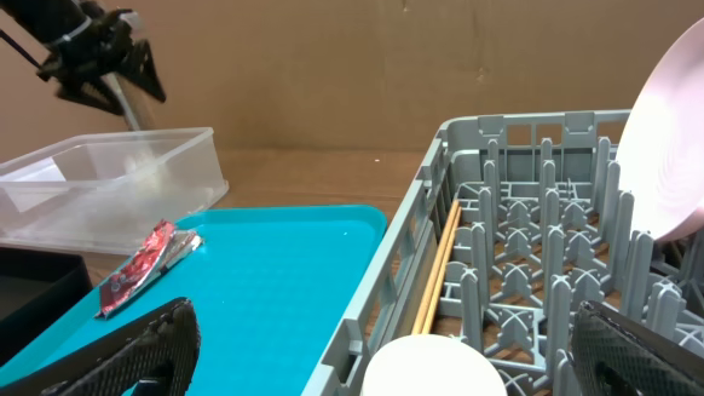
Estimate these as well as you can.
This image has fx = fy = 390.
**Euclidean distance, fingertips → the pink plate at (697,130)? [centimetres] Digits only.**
33.2

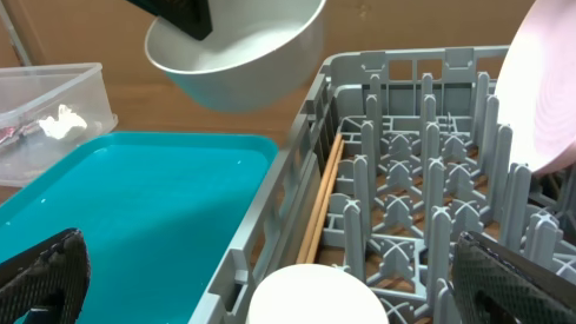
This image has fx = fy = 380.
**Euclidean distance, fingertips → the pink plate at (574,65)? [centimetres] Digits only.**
33.2

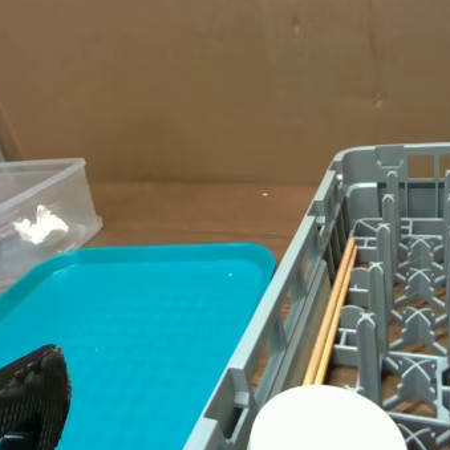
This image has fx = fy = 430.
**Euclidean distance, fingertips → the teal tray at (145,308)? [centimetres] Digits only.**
37.0

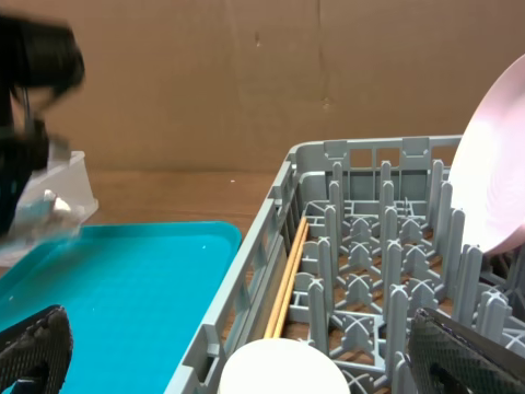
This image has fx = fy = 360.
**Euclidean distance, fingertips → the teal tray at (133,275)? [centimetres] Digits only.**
36.9

